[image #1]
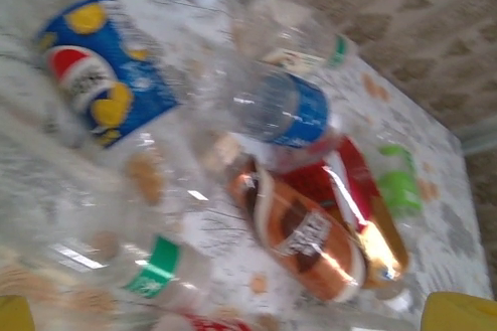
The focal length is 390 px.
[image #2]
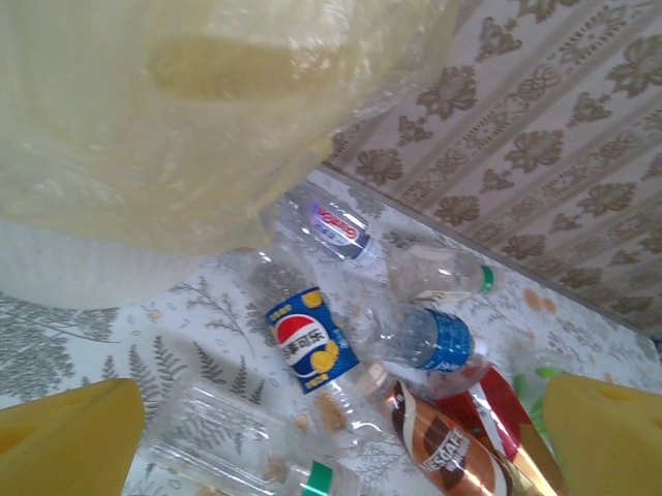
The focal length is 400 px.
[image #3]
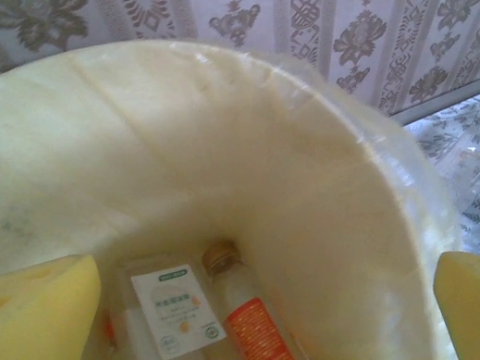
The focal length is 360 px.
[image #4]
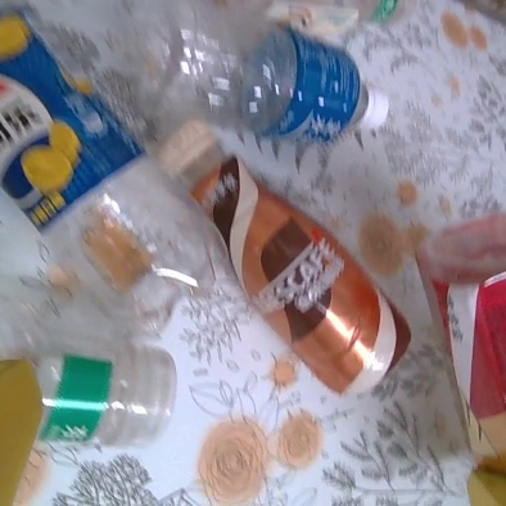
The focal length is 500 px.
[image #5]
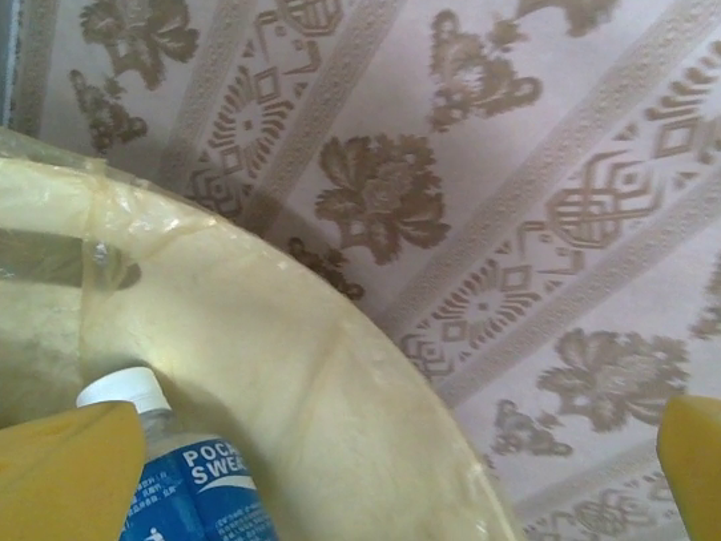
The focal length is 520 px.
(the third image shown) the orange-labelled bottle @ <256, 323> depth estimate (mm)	328
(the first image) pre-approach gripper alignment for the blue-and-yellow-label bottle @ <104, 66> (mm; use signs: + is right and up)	(-67, 27)
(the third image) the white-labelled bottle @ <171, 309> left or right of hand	left
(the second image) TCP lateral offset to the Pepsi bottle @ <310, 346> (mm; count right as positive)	-22
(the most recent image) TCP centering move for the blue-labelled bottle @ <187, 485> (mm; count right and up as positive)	(-76, -92)
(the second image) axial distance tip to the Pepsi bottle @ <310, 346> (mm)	193
